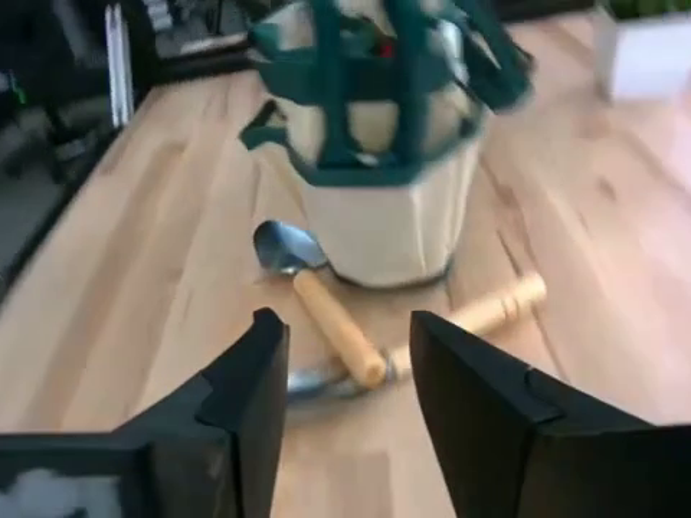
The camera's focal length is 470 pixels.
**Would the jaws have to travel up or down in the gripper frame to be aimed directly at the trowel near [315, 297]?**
down

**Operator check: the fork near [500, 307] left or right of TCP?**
right

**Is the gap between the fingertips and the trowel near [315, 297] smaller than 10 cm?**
no

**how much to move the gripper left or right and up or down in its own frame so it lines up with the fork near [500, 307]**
right: 8.8 cm; down: 5.5 cm

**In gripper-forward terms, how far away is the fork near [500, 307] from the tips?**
approx. 12.8 cm

